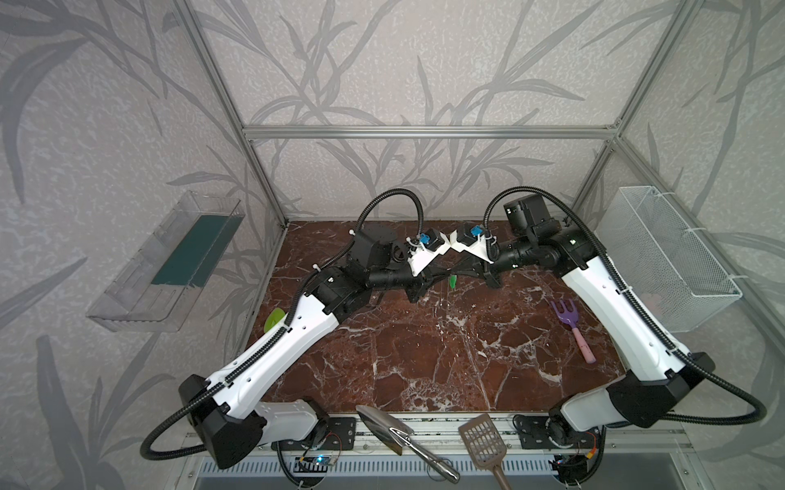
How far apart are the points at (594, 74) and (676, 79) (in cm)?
19.2
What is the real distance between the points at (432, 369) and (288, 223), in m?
0.82
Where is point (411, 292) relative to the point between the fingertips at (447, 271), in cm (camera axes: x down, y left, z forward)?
3.6, 7.8, -6.0
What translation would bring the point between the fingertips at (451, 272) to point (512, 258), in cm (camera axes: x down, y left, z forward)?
-3.3, -10.5, -9.0
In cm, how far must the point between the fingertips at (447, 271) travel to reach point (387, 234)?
19.4
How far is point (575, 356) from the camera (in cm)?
89.1
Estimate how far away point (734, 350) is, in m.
0.65
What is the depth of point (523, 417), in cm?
77.2
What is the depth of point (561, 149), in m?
1.05
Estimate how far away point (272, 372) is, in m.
0.42
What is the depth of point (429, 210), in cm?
124.7
